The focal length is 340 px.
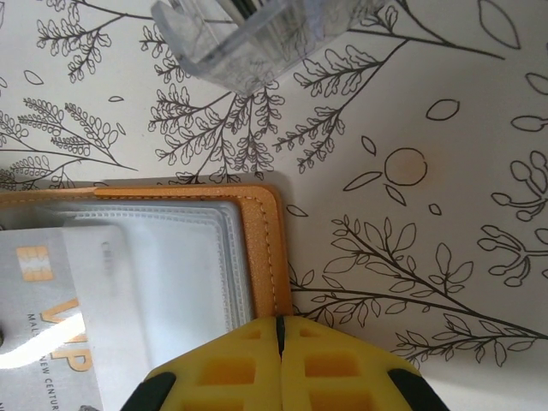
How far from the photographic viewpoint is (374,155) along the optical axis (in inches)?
2.99

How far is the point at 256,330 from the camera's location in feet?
0.27

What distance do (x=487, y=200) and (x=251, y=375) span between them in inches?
2.48

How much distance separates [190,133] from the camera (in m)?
0.09

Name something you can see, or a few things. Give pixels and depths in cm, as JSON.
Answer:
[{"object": "flat orange fold-over card holder", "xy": [257, 248], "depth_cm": 8.8}]

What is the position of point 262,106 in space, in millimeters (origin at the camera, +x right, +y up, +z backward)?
(-3, 24, -80)

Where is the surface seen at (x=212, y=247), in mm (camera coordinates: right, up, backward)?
(-17, -11, -88)

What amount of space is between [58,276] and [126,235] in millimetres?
27

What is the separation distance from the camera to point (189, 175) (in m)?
0.09

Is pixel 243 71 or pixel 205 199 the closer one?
pixel 243 71

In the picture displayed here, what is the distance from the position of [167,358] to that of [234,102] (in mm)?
80

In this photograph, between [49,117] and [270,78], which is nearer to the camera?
[270,78]

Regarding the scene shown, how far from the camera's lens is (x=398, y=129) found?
0.07 m

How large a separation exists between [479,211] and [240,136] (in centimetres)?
5.8

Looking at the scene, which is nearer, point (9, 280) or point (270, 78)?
point (270, 78)

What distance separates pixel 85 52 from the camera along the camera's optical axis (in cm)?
9.0

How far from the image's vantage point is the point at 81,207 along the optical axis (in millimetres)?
99

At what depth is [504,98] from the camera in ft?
0.21
